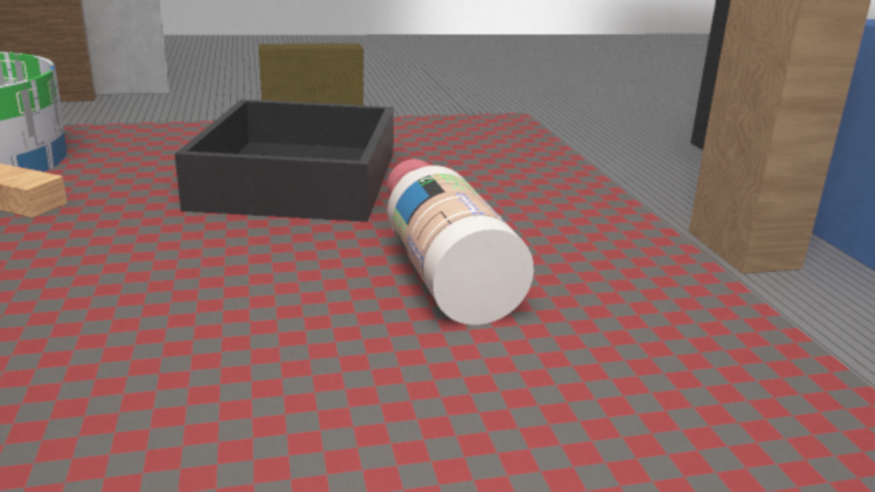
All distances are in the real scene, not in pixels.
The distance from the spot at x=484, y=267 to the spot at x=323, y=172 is 15 centimetres.
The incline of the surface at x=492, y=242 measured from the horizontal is 90°.
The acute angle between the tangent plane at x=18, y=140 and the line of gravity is 1°.
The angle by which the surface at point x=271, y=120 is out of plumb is 0°.
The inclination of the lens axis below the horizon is 24°.
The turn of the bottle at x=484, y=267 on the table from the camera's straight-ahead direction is 18°.
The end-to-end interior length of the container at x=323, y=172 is 12 centimetres.
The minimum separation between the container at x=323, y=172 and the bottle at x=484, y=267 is 1 centimetre.
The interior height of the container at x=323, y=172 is 3 centimetres.
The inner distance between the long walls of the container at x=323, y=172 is 10 centimetres.
